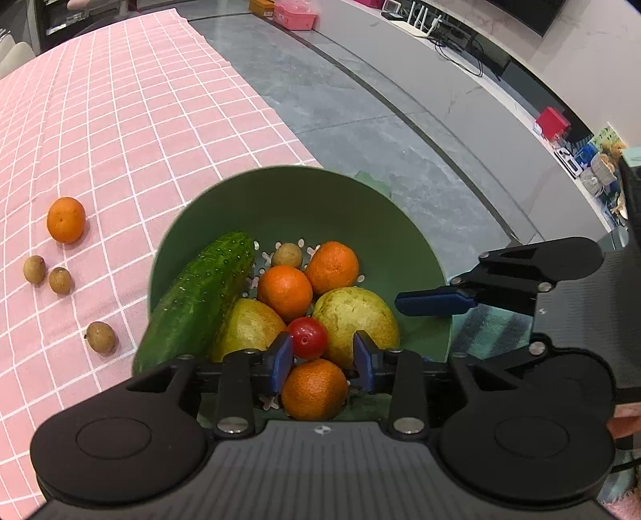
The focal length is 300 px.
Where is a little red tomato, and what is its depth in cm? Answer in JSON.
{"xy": [307, 337], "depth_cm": 17.9}
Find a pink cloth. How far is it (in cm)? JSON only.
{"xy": [120, 120], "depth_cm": 30.3}
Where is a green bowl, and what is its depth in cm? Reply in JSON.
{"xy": [281, 200], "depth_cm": 23.1}
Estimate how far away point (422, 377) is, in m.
0.08
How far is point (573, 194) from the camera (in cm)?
85.2
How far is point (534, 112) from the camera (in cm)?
106.5
